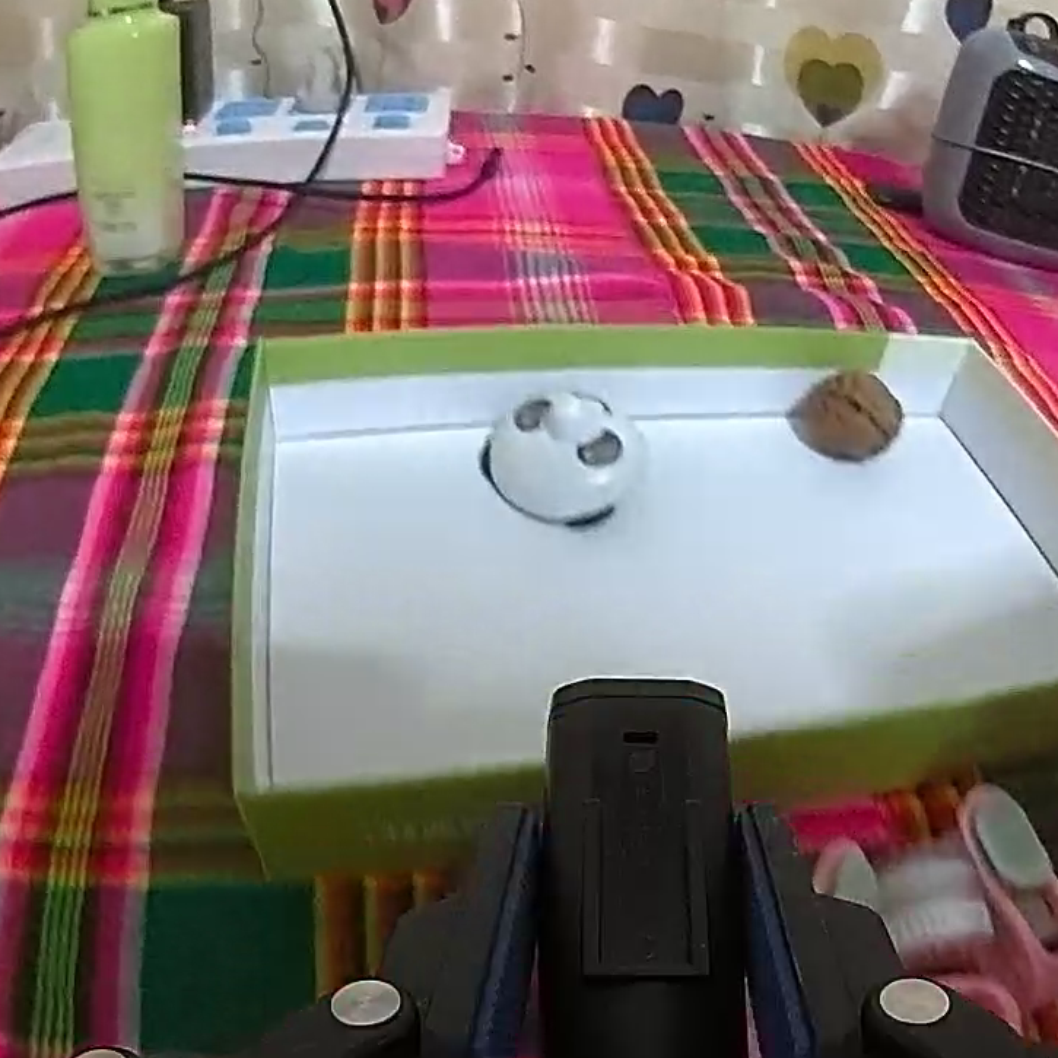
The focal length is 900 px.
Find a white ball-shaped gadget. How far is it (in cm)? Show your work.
Location: (558, 456)
Edge pixels: (506, 414), (620, 501)
Apparent span = √((620 - 506)² + (501 - 414)²) = 143 px
True span ≈ 4.1 cm
Distance from the camera = focal length · true span / apparent span = 900 · 4.1 / 143 = 25.8 cm
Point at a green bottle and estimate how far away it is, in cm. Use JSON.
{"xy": [127, 47], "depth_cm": 24.7}
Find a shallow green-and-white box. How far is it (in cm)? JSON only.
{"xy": [930, 606], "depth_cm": 25.0}
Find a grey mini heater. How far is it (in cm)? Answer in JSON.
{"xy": [1036, 126], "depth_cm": 40.0}
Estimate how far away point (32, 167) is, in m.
0.345
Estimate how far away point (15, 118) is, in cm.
41.9
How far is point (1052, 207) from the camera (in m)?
0.431
